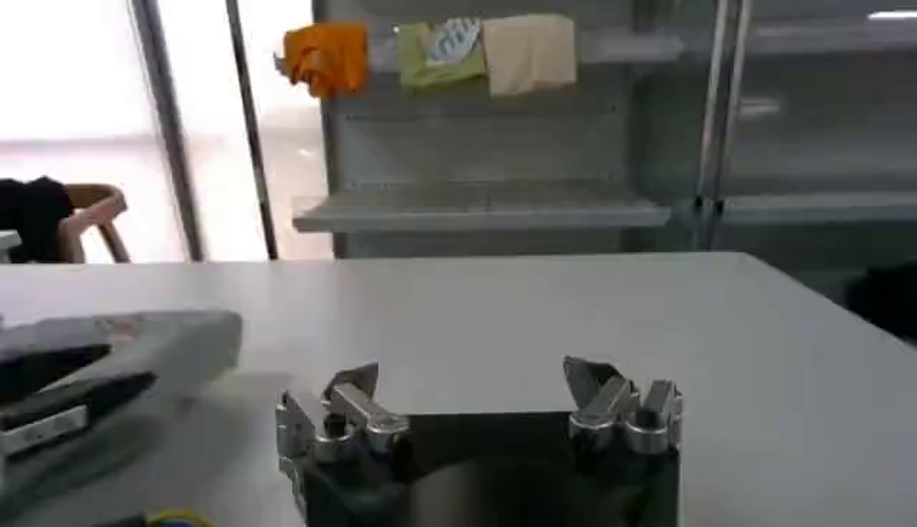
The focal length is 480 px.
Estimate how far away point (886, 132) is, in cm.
134.1
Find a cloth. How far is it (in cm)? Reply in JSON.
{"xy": [530, 40], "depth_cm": 100.4}
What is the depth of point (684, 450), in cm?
26.5
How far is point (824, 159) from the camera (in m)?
1.370
